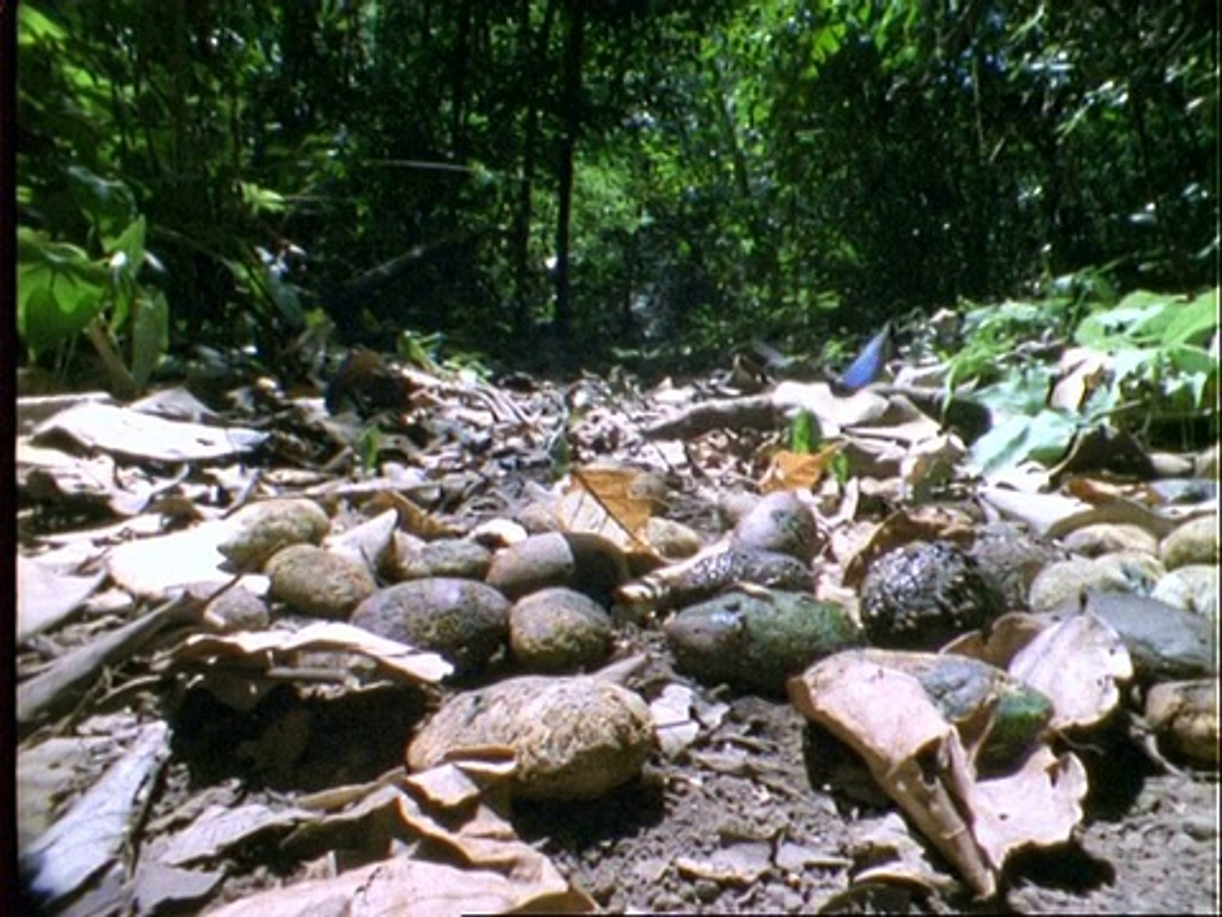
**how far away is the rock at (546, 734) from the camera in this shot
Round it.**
92 cm.

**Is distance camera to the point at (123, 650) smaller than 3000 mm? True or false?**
True.

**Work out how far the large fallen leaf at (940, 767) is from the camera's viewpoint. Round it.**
84 cm.

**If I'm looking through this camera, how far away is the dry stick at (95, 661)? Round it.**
107 cm.

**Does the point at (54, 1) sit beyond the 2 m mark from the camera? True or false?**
False.

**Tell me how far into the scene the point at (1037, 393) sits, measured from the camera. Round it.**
87 cm.

